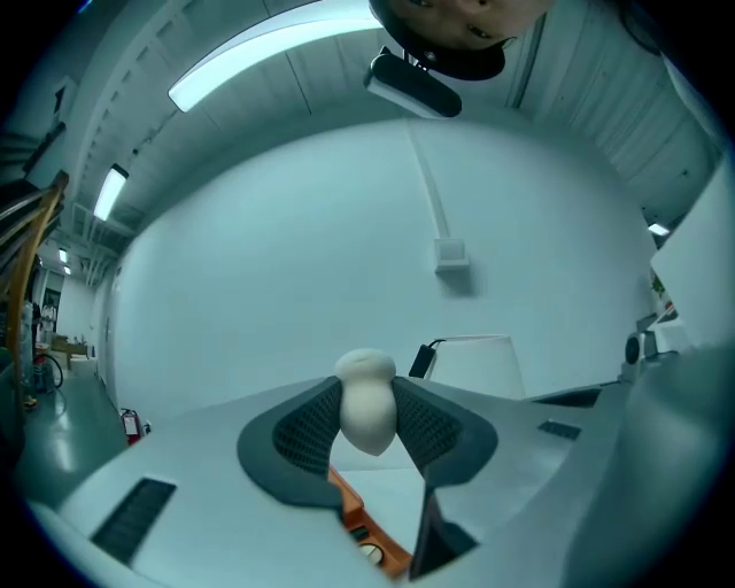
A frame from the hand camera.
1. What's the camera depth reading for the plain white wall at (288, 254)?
55.3 cm.
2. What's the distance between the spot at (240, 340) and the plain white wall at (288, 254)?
34.0 cm.
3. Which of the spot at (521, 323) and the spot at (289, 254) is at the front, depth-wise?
The spot at (521, 323).
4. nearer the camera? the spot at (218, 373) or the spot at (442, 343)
The spot at (442, 343).
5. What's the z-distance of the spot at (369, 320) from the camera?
45.4 cm.
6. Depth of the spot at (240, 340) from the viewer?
50.6 cm.
